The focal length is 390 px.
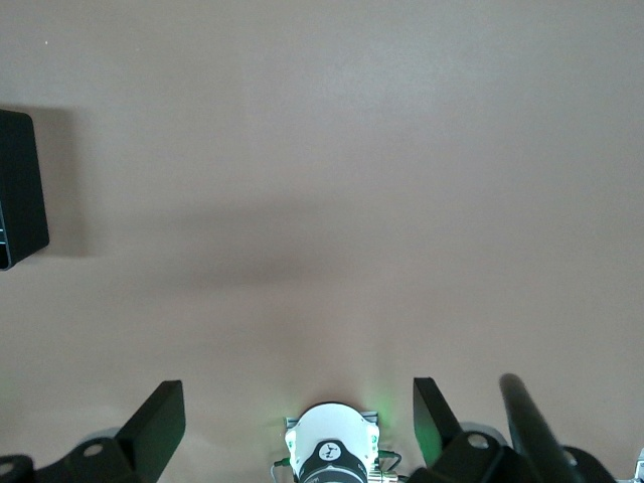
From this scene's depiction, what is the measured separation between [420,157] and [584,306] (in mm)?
418

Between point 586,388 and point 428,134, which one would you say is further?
point 586,388

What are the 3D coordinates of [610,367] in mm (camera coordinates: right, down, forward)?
(553, 241, 746)

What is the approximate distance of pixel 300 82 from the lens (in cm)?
60.8

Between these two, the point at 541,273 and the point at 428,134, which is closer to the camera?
the point at 428,134

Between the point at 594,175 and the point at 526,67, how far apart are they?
21.5 cm

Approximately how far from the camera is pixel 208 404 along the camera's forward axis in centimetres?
77.8

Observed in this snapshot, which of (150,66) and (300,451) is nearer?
(150,66)

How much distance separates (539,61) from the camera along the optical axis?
598mm

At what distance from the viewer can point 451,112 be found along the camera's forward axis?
619 millimetres

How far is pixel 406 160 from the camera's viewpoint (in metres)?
0.641

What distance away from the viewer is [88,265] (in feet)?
2.287

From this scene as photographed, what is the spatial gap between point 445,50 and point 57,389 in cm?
94.6

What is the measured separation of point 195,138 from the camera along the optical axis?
634 millimetres

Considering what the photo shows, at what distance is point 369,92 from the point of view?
61.2 cm

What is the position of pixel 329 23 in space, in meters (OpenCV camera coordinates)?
(0.008, -0.332, 0.585)

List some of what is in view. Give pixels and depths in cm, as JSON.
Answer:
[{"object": "box", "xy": [21, 190], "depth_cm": 59.2}]

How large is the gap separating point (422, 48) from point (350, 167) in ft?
0.688
